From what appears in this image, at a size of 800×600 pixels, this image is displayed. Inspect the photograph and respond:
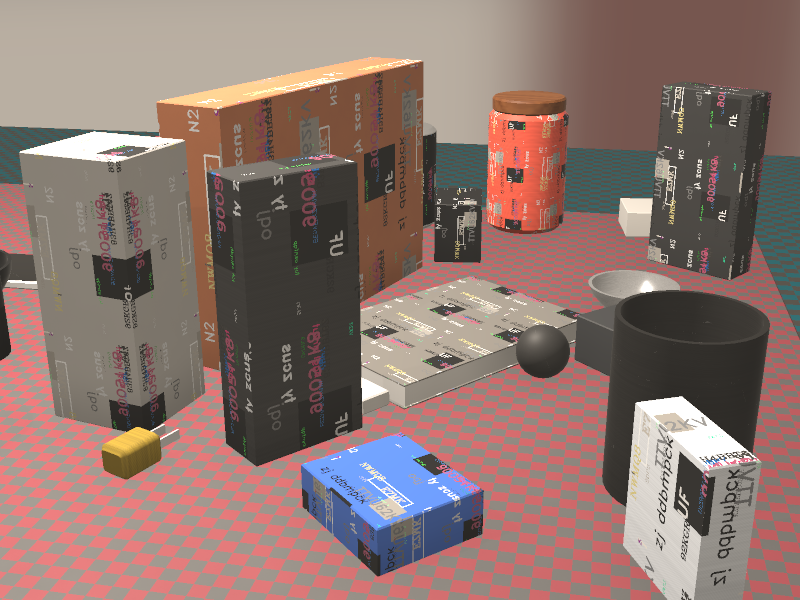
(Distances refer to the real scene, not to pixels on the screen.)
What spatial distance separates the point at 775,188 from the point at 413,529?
420.2 centimetres

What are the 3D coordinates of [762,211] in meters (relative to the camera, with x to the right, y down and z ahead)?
(1.451, -0.354, 3.996)

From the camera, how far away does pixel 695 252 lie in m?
0.963

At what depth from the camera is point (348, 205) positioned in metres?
0.610

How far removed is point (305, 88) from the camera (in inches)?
30.02

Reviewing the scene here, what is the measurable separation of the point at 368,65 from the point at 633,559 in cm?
51.7

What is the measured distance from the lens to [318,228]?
1.971ft

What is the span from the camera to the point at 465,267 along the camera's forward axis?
0.984 metres

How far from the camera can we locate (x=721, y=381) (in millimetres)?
531

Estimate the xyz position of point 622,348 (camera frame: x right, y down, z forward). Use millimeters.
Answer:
(124, 27, 556)

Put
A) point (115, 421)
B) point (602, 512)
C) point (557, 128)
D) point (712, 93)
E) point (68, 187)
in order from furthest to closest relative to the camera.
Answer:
point (557, 128), point (712, 93), point (115, 421), point (68, 187), point (602, 512)

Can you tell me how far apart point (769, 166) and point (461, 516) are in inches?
181.37

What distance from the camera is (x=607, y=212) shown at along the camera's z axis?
399.1 cm

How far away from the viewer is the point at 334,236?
2.001ft

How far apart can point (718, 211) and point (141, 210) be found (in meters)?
0.556

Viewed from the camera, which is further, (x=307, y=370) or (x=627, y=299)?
(x=307, y=370)

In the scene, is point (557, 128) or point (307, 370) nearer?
point (307, 370)
